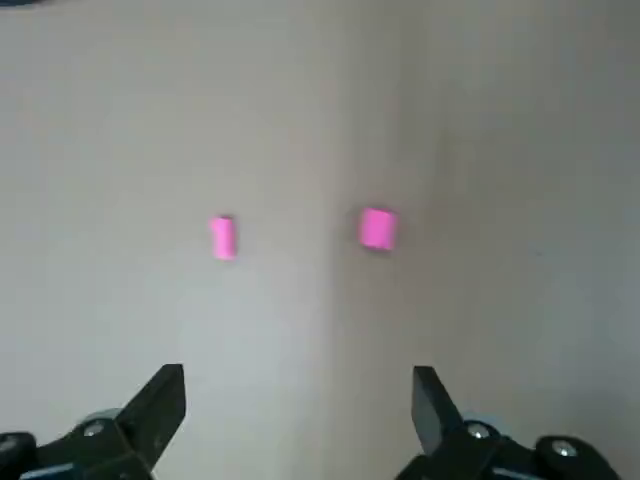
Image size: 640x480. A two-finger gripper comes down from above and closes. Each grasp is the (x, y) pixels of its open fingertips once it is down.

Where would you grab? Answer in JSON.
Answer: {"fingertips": [[345, 251], [411, 206]]}

